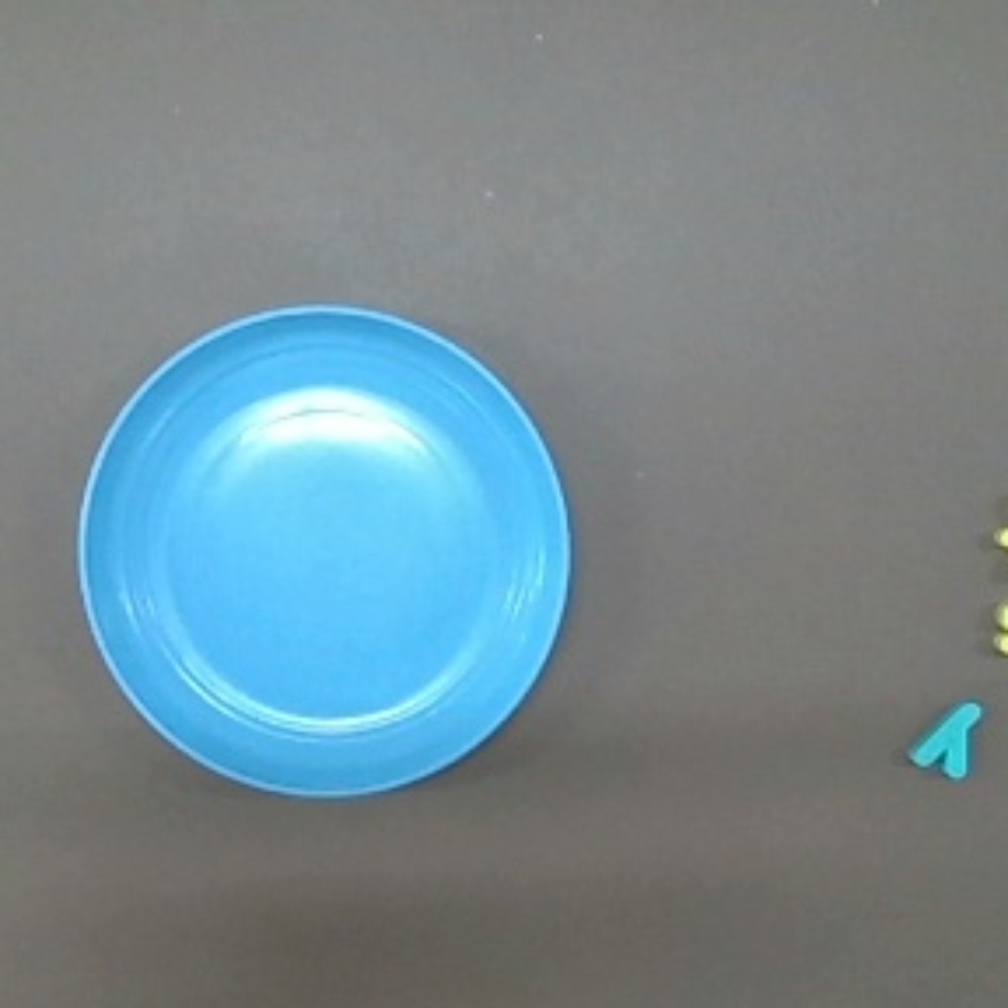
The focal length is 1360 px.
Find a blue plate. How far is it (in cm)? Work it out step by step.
Position in the image: (327, 530)
Edge pixels: (325, 306), (325, 796)
Span in pixels = 796 − 306 = 490 px
Physical span ≈ 19.8 cm
Distance from the camera = focal length × physical span ÷ span in pixels = 1360 × 19.8 ÷ 490 = 55.0 cm
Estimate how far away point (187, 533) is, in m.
0.561
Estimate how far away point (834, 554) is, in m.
0.564
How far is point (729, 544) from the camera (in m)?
0.564
